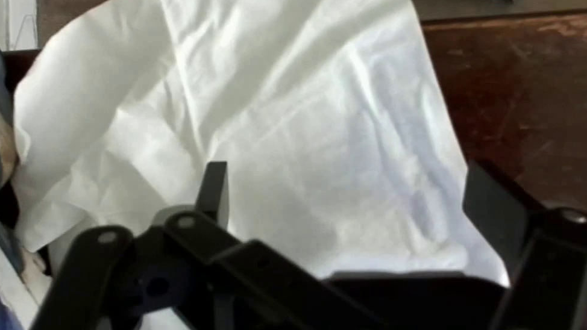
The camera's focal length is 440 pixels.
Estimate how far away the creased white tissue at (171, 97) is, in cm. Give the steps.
Actual span ~ 19.2 cm
Edge pixels: (16, 91), (446, 108)
Span in pixels = sqrt((446 - 16)**2 + (108 - 91)**2) = 430 px
Depth = focal length * actual span / span in pixels = 440 * 19.2 / 430 = 19.6 cm
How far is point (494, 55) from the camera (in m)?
0.169
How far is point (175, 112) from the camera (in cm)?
18.6
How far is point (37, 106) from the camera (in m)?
0.208
